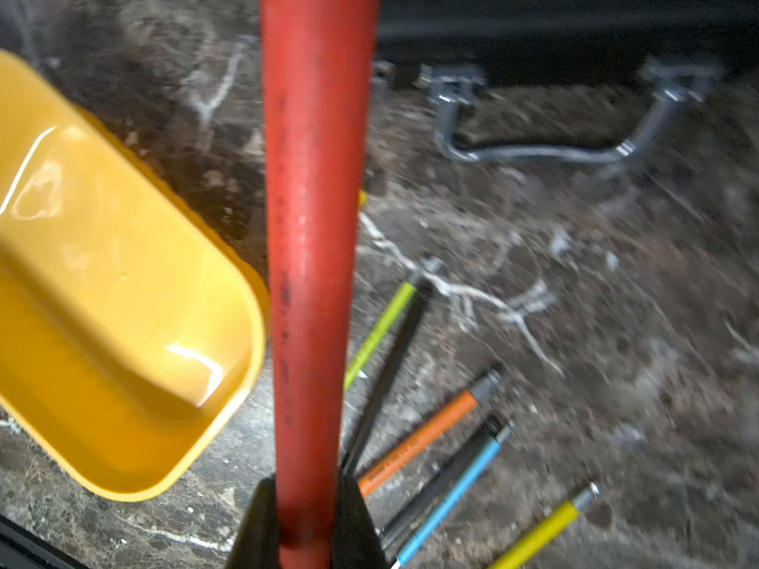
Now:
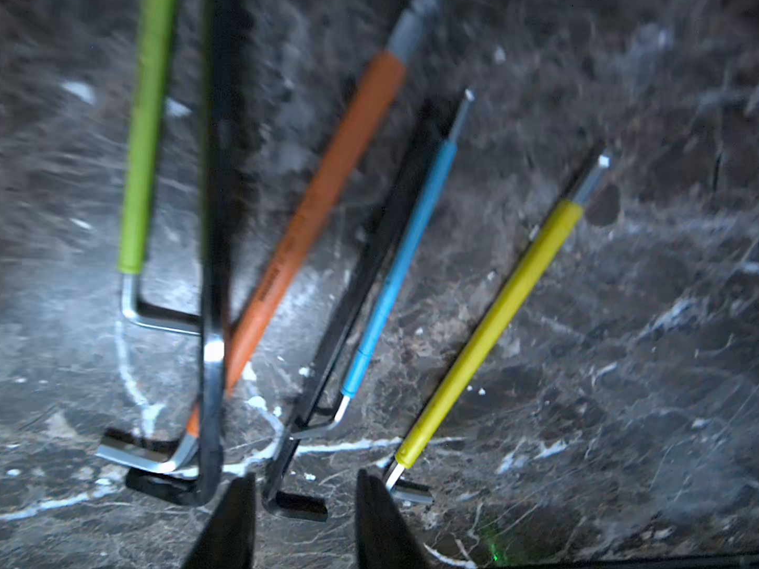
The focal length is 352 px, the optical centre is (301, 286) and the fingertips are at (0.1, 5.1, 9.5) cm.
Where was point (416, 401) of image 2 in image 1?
out of view
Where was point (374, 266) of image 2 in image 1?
[439, 488]
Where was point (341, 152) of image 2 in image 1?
[436, 424]
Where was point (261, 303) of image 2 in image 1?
[370, 480]
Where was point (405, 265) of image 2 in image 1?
[458, 494]
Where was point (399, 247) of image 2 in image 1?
[456, 483]
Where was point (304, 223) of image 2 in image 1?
[406, 451]
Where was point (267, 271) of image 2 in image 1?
[377, 465]
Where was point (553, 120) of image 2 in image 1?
[564, 452]
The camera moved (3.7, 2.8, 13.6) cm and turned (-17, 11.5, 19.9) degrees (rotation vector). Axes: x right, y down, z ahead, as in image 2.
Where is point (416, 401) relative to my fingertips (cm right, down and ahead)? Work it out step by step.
Same point in image 1: out of view, so can't triangulate
Depth ≈ 17.9 cm
Right of the camera ≈ 5.9 cm
Down from the camera ≈ 5.5 cm
Offset = (right, down, depth) − fingertips = (5.9, 5.5, 17.9) − (0.1, 5.1, 9.5) = (5.8, 0.4, 8.4) cm
Is that point where the fingertips would close? no
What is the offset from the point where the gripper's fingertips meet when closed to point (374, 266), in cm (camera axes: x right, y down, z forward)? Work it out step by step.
Same point in image 1: (439, 488)
Lens distortion: small, but non-square pixels can throw off triangulation
Depth ≈ 13.8 cm
Right of the camera = (x − centre x) × depth / focal length = (374 − 301) × 13.8 / 352 = 2.9 cm
Down from the camera = (y − centre y) × depth / focal length = (266 − 286) × 13.8 / 352 = -0.8 cm
Offset = (right, down, depth) − fingertips = (2.9, -0.8, 13.8) − (0.1, 5.1, 9.5) = (2.8, -5.9, 4.3) cm
Is that point where the fingertips would close? no
